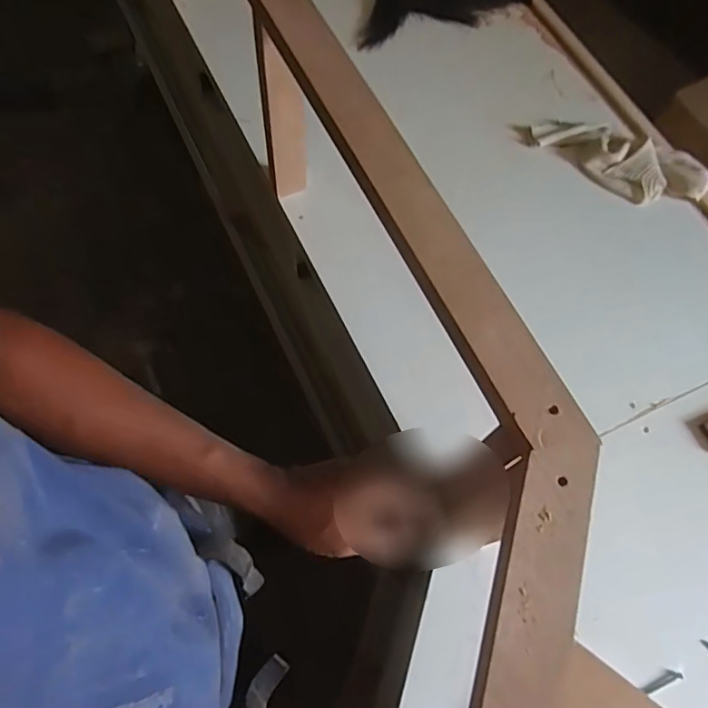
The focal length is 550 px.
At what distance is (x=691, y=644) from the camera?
1.966ft

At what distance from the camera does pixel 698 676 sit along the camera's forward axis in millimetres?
584

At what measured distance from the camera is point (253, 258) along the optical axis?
1825mm

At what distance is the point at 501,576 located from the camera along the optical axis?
34.7cm

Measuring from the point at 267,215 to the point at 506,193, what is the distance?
3.447ft

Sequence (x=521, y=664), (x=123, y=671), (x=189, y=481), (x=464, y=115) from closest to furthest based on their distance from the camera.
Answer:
(x=123, y=671), (x=521, y=664), (x=189, y=481), (x=464, y=115)

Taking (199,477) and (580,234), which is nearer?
(199,477)

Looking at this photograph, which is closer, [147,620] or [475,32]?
[147,620]

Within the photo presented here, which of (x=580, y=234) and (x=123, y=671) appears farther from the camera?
(x=580, y=234)

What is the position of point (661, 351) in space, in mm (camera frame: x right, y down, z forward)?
(407, -2, 745)

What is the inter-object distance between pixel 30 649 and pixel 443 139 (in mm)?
852

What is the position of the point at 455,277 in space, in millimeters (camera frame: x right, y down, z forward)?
(78, -59, 434)

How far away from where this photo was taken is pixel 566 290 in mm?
764

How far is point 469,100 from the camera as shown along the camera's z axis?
3.072 feet

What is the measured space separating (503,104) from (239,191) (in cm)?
102.6

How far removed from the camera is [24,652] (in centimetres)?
22.3

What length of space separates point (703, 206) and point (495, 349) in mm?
642

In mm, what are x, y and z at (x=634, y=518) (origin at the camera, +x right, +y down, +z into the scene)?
(333, 197, 658)

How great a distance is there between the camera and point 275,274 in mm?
1809

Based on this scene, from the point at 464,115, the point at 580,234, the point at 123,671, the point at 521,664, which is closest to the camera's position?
the point at 123,671

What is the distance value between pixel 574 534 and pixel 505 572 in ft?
0.171

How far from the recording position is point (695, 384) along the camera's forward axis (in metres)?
0.730

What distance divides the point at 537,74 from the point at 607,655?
86.7 cm
